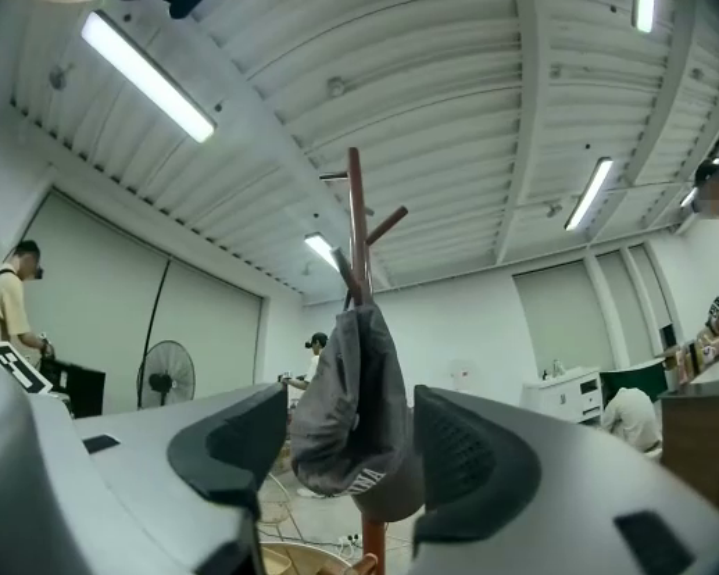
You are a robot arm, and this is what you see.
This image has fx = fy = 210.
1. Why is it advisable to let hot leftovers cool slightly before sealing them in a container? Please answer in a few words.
To reduce trapped steam and condensation.
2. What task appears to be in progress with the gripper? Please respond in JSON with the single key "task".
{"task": "hanging a cap on a coat rack or removing it"}
3. How do the point at 200,318 and the cap at 356,406 compare, which is closer to the camera? Tell me briefly.
The cap at 356,406, by the look of it.
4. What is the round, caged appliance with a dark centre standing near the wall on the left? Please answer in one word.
Fan
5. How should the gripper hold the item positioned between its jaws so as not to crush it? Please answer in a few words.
Gently, by the fabric edge.
6. Need depth of the stand at 358,225 from the camera. No need to be exact. Tell me briefly.
0.5m.
7. what depth is the point at 268,282 at
No need to be exact. Tell me briefly.
Looks like 4.9m.
